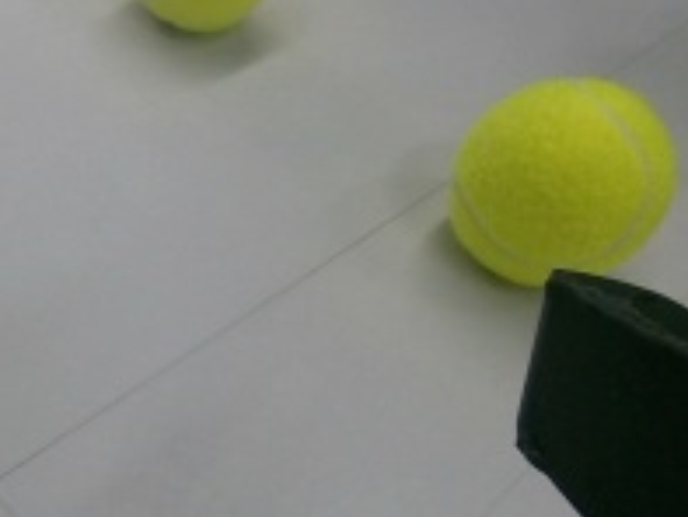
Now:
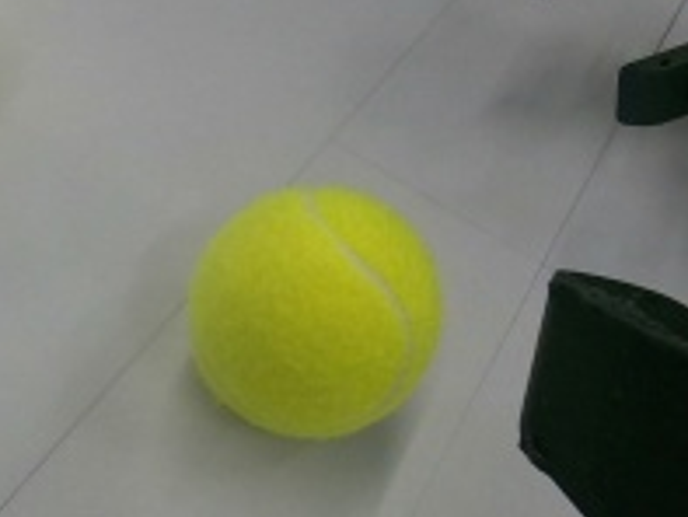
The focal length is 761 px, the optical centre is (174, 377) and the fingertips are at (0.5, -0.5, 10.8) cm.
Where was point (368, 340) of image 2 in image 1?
[614, 177]
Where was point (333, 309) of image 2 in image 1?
[589, 149]
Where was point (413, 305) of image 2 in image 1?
[655, 161]
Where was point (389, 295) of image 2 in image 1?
[636, 148]
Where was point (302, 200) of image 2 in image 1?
[570, 80]
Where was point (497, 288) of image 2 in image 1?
out of view
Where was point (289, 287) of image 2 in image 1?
[554, 130]
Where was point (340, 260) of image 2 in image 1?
[600, 115]
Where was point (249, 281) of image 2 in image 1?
[519, 128]
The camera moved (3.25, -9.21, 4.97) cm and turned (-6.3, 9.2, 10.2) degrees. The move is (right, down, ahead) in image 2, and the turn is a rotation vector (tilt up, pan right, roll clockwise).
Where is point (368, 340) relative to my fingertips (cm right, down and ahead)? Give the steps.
Match in image 1: (614, 177)
Lens distortion: small
With the camera's turn undone = (614, 177) rotated by (6.3, -9.2, -10.2) degrees = (431, 40)
Parallax in y = 40 − 340 = -300 px
Pixels from centre = 40 − 377 = -337 px
Depth = (focal length × move down − pixels from centre × move ahead) / parallax = (761 × (-9.21) − (-337) × 4.97) / (-300) = (-7008.81 − (-1674.89)) / (-300) = -5333.92 / (-300) = 17.8 cm
Right of the camera = (x − centre x) × depth / focal length = (368 − 174) × 17.8 / 761 = 4.5 cm
Down from the camera = (y − centre y) × depth / focal length = (340 − 377) × 17.8 / 761 = -0.9 cm
From the fingertips = (right, down, depth) − fingertips = (4.5, -0.9, 17.8) − (0.5, -0.5, 10.8) = (4.0, -0.4, 7.0) cm
Between the fingers? no
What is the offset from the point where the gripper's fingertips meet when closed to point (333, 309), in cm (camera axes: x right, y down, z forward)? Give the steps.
Match in image 1: (589, 149)
Lens distortion: small
With the camera's turn undone = (589, 149) rotated by (6.3, -9.2, -10.2) degrees = (405, 15)
Parallax in y = 15 − 309 = -294 px
Pixels from centre = 15 − 377 = -362 px
Depth = (focal length × move down − pixels from centre × move ahead) / parallax = (761 × (-9.21) − (-362) × 4.97) / (-294) = (-7008.81 − (-1799.14)) / (-294) = -5209.67 / (-294) = 17.7 cm
Right of the camera = (x − centre x) × depth / focal length = (333 − 174) × 17.7 / 761 = 3.7 cm
Down from the camera = (y − centre y) × depth / focal length = (309 − 377) × 17.7 / 761 = -1.6 cm
From the fingertips = (right, down, depth) − fingertips = (3.7, -1.6, 17.7) − (0.5, -0.5, 10.8) = (3.2, -1.1, 6.9) cm
Between the fingers? no
